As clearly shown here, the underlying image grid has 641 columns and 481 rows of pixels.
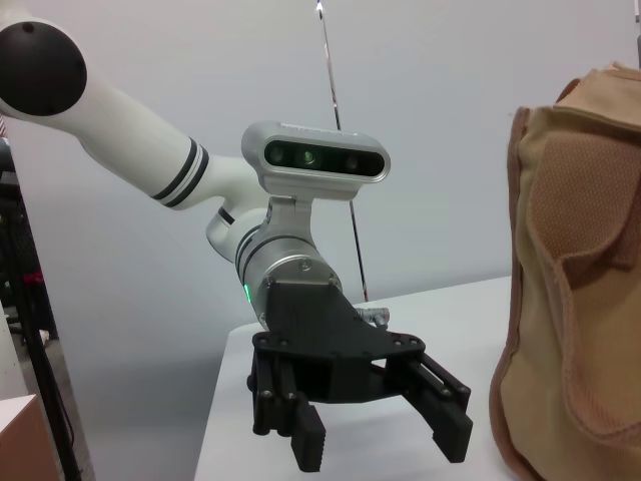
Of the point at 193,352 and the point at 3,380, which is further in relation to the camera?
the point at 3,380

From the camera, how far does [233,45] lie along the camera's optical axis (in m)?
0.73

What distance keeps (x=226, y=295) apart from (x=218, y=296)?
1.1 centimetres

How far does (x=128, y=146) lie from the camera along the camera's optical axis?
1.658 feet

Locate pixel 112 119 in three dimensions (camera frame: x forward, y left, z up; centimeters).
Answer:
(48.5, 17.0, 9.7)

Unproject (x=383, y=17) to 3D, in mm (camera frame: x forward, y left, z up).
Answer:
(743, -68, 274)

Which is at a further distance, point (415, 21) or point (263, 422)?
point (415, 21)

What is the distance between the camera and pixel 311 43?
2.436 feet

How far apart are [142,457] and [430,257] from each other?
48.2cm

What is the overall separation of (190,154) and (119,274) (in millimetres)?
305

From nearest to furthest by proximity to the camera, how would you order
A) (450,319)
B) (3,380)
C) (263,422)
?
(263,422) < (450,319) < (3,380)

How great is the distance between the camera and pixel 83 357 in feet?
2.65

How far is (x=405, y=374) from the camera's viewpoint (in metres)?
0.31

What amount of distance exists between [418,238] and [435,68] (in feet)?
0.72

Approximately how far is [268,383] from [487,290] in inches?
22.87

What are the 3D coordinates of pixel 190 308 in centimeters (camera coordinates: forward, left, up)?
(80.5, 18.1, -8.7)

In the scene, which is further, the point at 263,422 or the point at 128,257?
the point at 128,257

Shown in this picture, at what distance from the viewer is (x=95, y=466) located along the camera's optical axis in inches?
33.22

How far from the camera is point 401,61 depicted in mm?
757

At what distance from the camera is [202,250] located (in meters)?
0.79

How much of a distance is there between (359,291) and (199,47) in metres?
0.37

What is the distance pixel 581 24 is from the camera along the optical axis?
2.526 feet

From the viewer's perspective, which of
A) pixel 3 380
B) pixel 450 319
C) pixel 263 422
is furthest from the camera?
pixel 3 380
